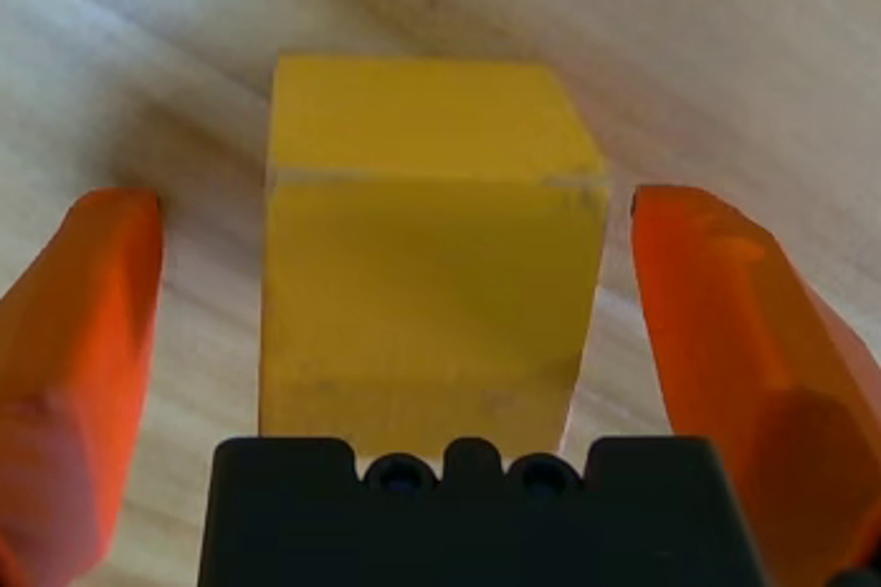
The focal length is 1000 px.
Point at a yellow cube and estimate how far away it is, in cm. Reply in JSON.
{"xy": [436, 185], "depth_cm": 11.2}
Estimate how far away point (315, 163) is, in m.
0.113
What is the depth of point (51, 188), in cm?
14.8
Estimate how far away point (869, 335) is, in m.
0.169
